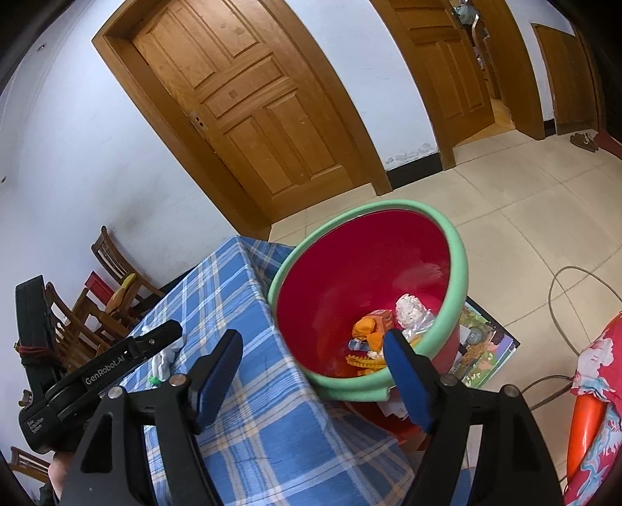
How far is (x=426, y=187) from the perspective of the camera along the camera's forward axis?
1155mm

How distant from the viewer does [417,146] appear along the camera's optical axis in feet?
3.60

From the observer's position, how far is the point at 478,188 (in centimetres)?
94.6

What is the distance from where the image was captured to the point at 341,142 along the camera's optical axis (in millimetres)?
1301

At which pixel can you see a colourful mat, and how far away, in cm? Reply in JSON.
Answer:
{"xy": [486, 350], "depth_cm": 32.8}

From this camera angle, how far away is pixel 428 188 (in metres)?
1.14

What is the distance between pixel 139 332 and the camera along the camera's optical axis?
44.0 cm

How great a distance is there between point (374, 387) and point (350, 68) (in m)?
1.25

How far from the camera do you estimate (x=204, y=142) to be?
1.26m

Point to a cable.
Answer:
[554, 278]

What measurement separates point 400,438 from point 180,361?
1.091ft

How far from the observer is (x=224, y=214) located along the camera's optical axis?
4.630 feet

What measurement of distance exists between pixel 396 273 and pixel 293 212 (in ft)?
4.50

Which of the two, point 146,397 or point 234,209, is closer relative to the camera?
point 146,397

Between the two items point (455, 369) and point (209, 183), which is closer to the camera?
point (455, 369)

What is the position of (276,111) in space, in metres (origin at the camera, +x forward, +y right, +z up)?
(1.174, -0.208, 0.936)

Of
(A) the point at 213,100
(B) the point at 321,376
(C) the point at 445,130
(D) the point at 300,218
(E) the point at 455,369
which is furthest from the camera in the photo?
(D) the point at 300,218

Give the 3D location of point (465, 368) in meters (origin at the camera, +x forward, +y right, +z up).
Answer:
(0.334, 0.274, -0.173)

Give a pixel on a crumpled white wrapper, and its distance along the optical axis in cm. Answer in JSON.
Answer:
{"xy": [408, 308], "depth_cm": 41.2}

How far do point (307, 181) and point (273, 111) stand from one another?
0.52 metres
